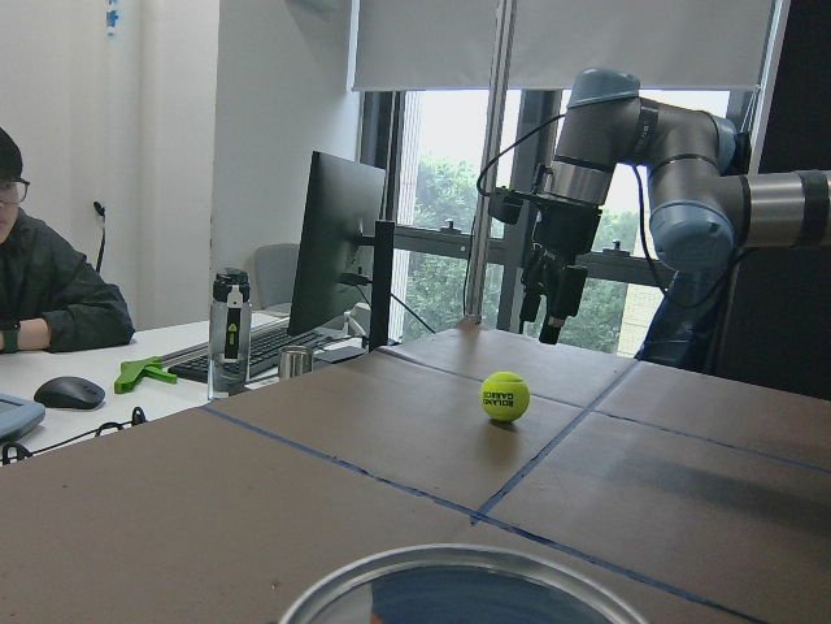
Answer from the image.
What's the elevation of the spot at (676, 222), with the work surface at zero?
29.2 centimeters
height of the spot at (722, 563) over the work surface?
0.0 centimeters
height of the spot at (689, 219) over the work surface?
29.6 centimeters
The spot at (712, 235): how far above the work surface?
28.3 centimeters
